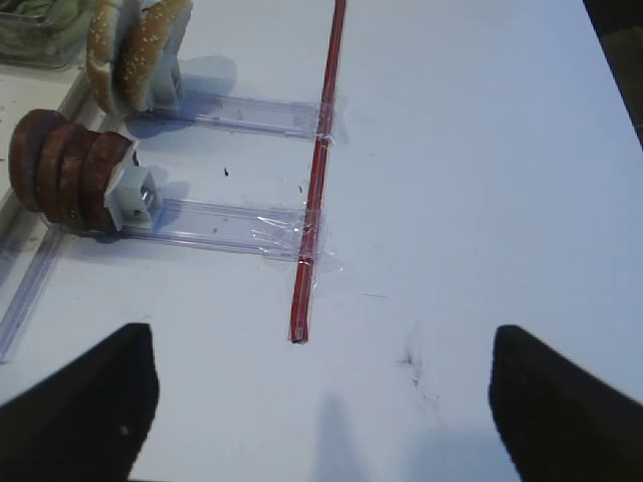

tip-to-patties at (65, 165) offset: 14.8 cm to the left; 0.1 cm up; 18.0 cm forward
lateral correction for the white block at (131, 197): 11.7 cm to the left
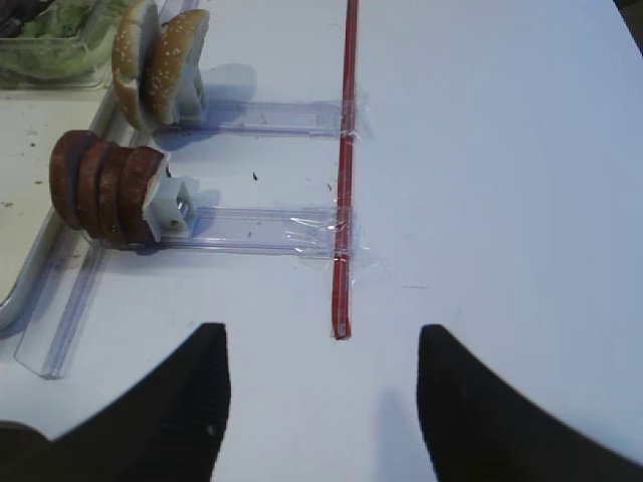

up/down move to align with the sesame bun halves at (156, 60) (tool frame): 5.5 cm up
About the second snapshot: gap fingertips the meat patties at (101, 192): 22.3 cm
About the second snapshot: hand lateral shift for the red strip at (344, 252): 1.5 cm to the right
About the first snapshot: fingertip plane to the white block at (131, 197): 19.0 cm
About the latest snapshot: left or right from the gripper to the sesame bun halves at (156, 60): left
